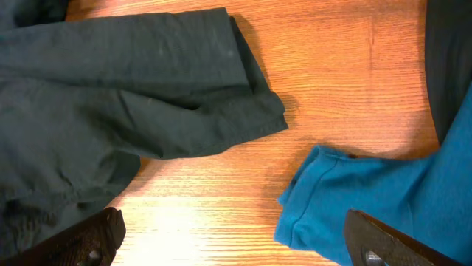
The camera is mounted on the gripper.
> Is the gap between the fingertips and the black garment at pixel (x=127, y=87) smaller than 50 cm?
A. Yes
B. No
A
